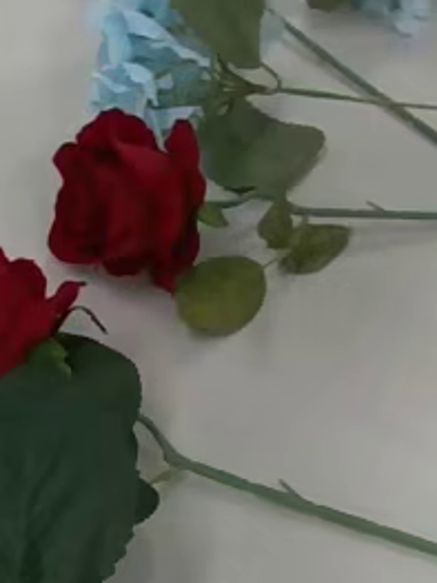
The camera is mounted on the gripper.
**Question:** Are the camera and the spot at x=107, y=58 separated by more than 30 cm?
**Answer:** Yep

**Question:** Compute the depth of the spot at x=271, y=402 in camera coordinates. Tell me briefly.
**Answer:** Its depth is about 45.1 cm.

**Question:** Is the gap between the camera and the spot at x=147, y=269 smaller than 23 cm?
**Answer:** Nope

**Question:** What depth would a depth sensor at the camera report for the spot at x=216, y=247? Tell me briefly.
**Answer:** Depth: 50.9 cm.

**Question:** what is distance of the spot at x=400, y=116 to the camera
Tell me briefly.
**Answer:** Estimated at 64.2 cm.

